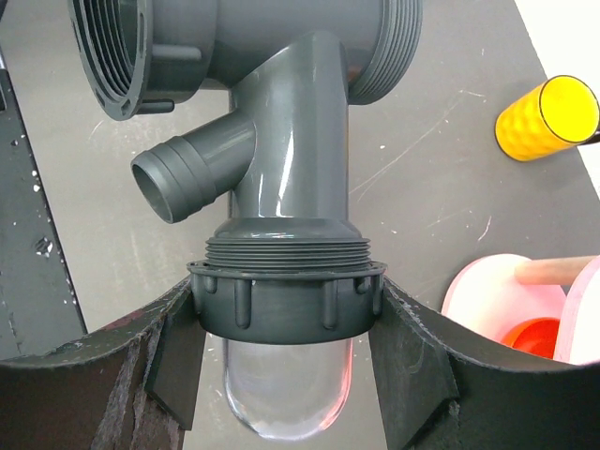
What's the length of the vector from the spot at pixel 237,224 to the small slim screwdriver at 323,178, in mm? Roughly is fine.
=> This photo doesn't show any small slim screwdriver.
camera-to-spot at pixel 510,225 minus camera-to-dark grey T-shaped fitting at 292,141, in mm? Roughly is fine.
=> 392 mm
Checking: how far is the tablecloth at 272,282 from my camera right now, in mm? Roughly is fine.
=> This photo doesn't show any tablecloth.
